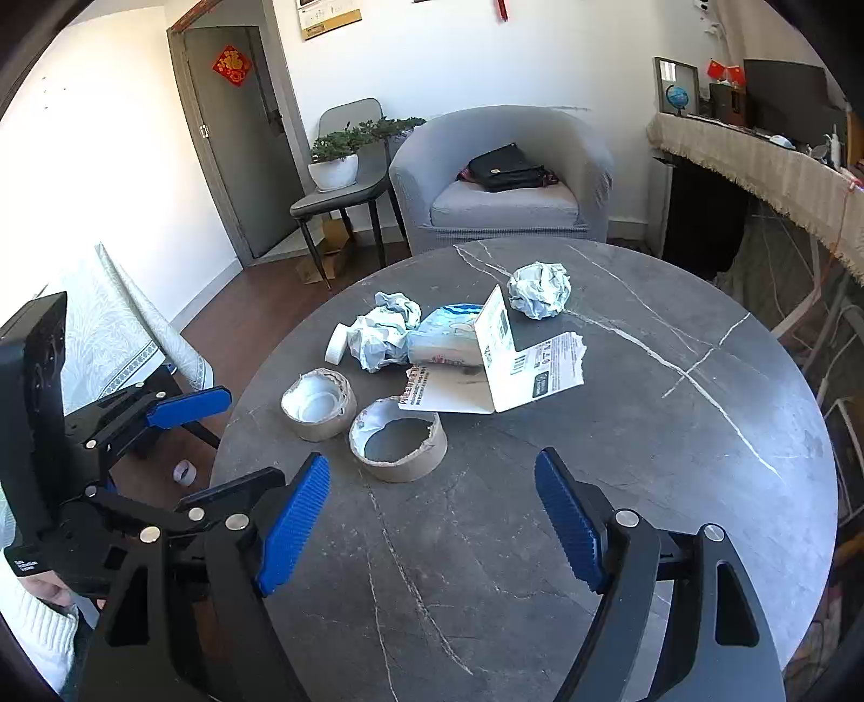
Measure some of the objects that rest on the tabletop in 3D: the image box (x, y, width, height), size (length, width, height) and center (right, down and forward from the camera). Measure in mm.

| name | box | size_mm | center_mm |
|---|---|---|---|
| brown cardboard ring | [348, 397, 100, 86] | [45, 34, 16] | [-14, 55, 174] |
| white cardboard piece | [399, 286, 187, 128] | [103, 59, 50] | [37, 8, 188] |

